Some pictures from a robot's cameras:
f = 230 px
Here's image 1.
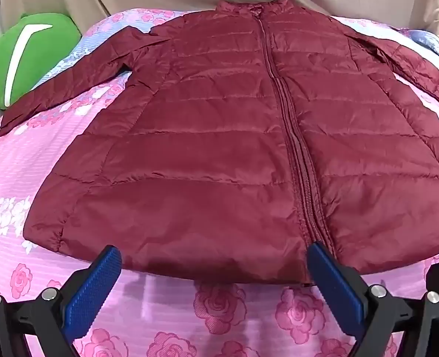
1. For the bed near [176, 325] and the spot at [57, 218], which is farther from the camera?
spot at [57, 218]
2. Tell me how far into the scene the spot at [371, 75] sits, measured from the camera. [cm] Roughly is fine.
29
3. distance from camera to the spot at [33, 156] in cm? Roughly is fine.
26
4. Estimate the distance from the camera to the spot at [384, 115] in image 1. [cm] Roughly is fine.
22
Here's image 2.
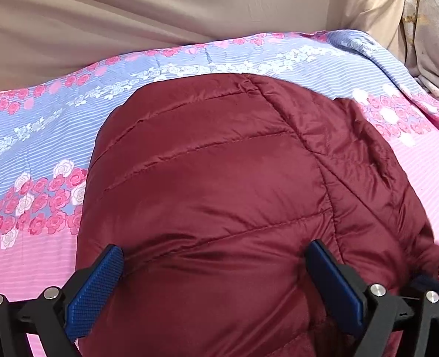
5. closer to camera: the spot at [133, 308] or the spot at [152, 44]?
spot at [133, 308]
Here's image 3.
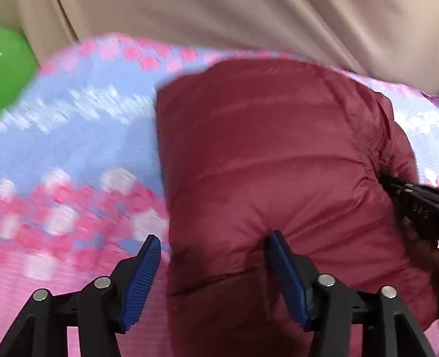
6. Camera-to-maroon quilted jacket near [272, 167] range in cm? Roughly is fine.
14
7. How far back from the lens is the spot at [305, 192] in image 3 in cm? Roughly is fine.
13
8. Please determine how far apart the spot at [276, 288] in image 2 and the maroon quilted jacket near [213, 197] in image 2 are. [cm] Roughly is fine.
5
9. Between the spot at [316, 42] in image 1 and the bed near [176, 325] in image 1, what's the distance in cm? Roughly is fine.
48
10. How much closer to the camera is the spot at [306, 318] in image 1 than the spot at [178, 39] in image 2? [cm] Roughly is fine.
29
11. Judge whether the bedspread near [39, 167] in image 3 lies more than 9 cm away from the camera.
Yes.
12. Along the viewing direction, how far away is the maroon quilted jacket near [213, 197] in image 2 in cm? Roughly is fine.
11
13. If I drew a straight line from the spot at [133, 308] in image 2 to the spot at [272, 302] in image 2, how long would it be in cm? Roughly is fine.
6
